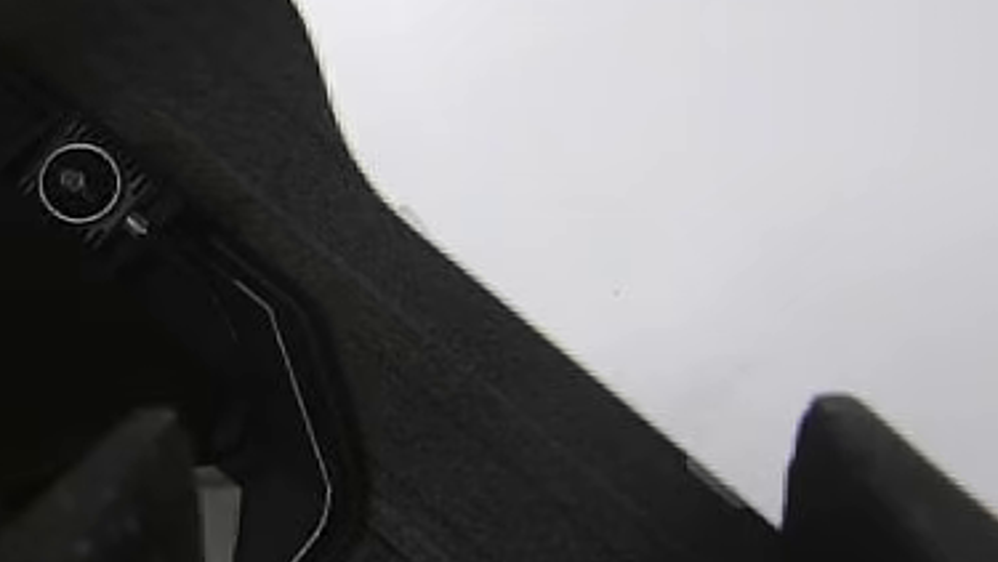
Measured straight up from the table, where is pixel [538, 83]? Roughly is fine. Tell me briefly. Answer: Its height is 0 cm.
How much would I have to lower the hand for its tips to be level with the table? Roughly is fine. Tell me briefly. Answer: I'd estimate 15 cm.
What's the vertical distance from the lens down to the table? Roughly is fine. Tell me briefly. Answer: The camera is at 28 cm.
